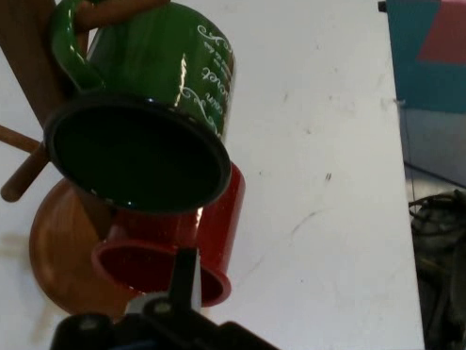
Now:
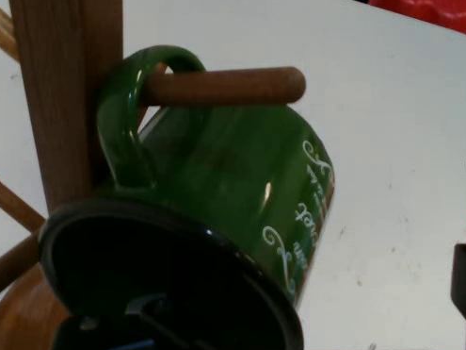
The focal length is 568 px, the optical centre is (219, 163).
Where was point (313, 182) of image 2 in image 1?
[211, 52]
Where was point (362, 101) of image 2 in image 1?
out of view
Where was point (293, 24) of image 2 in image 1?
out of view
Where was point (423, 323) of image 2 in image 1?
[364, 146]
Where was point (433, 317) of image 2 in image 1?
[372, 140]
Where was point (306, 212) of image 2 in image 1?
[210, 73]
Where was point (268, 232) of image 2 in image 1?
[185, 90]
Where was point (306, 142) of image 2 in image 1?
[200, 26]
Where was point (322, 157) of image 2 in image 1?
[215, 33]
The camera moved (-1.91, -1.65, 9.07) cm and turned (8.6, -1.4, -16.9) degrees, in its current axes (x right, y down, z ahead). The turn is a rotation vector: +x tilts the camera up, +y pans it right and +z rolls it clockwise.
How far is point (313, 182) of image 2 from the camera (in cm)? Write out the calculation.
Match in image 1: (211, 52)
Lens distortion: small
Without the rotation = (211, 52) rotated by (-8.6, 1.4, 16.9) degrees = (244, 142)
Shift in x = 244 - 313 = -69 px
Pixels from centre = 244 - 219 = 25 px
Depth = (focal length * move right - pixels from centre * move ahead) / shift = (568 * (-1.91) - 25 * 9.07) / (-69) = (-1084.88 - 226.75) / (-69) = -1311.63 / (-69) = 19.0 cm
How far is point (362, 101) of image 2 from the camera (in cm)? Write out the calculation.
Match in image 1: out of view, so can't triangulate
Estimated depth: about 57.6 cm
